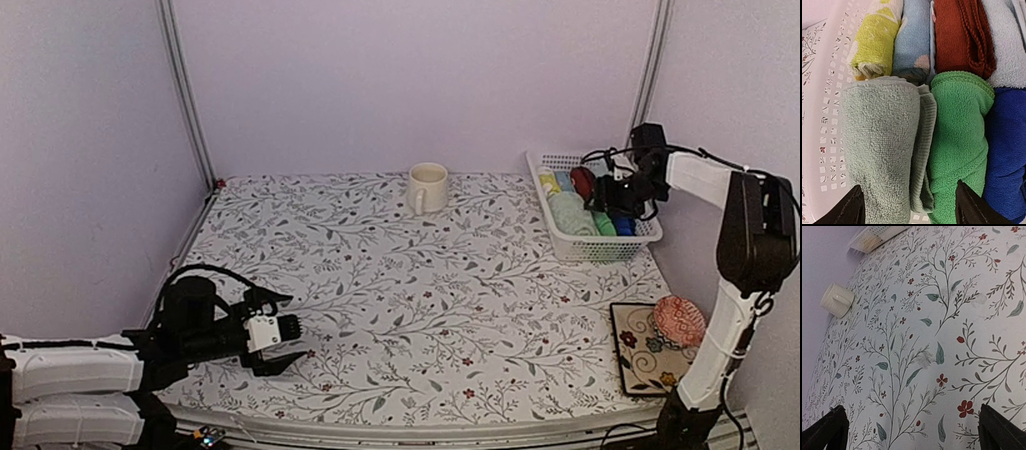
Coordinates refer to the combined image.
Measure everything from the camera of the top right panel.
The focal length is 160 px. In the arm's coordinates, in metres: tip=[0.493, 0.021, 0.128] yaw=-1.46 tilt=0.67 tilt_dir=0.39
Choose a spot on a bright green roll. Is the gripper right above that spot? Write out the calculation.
Bright green roll: pixel (958, 135)
Spot straight below the gripper: (917, 181)
Offset right in the picture ~ 0.034 m
Offset up in the picture ~ 0.037 m
Picture right, in the arm's axes = (cos(yaw), sin(yaw)) = (cos(-1.46), sin(-1.46)) = (0.111, -0.994)
Picture up, in the arm's axes = (-sin(yaw), cos(yaw)) = (0.994, 0.111)
Move = offset right * picture right + offset up * picture up = 0.034 * (0.111, -0.994) + 0.037 * (0.994, 0.111) = (0.041, -0.030) m
Target = tip + move = (0.493, 0.021) + (0.041, -0.030) = (0.534, -0.009) m
Length of the move = sqrt(0.041**2 + (-0.030)**2) = 0.051 m
Lined up (within 0.02 m)? 0.051 >= 0.02, so no
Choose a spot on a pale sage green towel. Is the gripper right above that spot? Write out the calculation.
Pale sage green towel: pixel (883, 140)
Spot straight below the gripper: (917, 181)
Offset right in the picture ~ -0.020 m
Offset up in the picture ~ 0.034 m
Picture right, in the arm's axes = (cos(yaw), sin(yaw)) = (cos(-1.46), sin(-1.46)) = (0.111, -0.994)
Picture up, in the arm's axes = (-sin(yaw), cos(yaw)) = (0.994, 0.111)
Move = offset right * picture right + offset up * picture up = -0.020 * (0.111, -0.994) + 0.034 * (0.994, 0.111) = (0.032, 0.024) m
Target = tip + move = (0.493, 0.021) + (0.032, 0.024) = (0.525, 0.045) m
Length of the move = sqrt(0.032**2 + 0.024**2) = 0.040 m
Lined up (within 0.02 m)? 0.040 >= 0.02, so no
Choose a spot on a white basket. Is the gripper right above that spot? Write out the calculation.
White basket: pixel (827, 116)
Spot straight below the gripper: (917, 181)
Offset right in the picture ~ -0.092 m
Offset up in the picture ~ 0.059 m
Picture right, in the arm's axes = (cos(yaw), sin(yaw)) = (cos(-1.46), sin(-1.46)) = (0.111, -0.994)
Picture up, in the arm's axes = (-sin(yaw), cos(yaw)) = (0.994, 0.111)
Move = offset right * picture right + offset up * picture up = -0.092 * (0.111, -0.994) + 0.059 * (0.994, 0.111) = (0.048, 0.098) m
Target = tip + move = (0.493, 0.021) + (0.048, 0.098) = (0.541, 0.119) m
Length of the move = sqrt(0.048**2 + 0.098**2) = 0.109 m
Lined up (within 0.02 m)? 0.109 >= 0.02, so no
